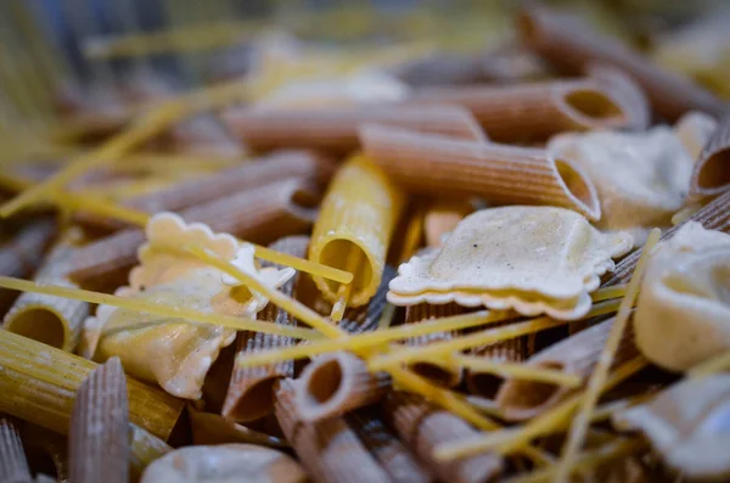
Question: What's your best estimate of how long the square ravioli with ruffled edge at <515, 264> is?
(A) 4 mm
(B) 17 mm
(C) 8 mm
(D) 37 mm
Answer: D

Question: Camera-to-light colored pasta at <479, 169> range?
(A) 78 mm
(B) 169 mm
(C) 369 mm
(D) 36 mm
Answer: B

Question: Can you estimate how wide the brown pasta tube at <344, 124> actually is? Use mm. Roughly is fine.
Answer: 9 mm

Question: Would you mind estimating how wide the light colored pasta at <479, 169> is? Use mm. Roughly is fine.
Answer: 9 mm

